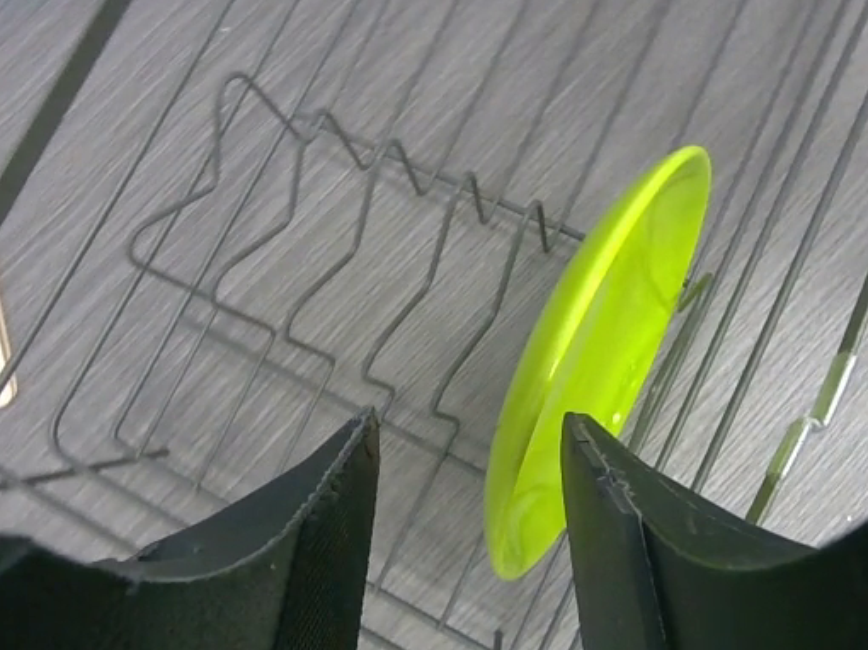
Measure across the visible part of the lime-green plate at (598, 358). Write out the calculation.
Physical span ≈ 12.6 cm
Opposite edges: (493, 564), (682, 149)
Span in pixels = sqrt((682 - 493)^2 + (564 - 149)^2) = 456 px
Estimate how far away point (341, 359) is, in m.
0.310
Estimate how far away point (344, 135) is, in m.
0.326
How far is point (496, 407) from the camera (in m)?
0.301
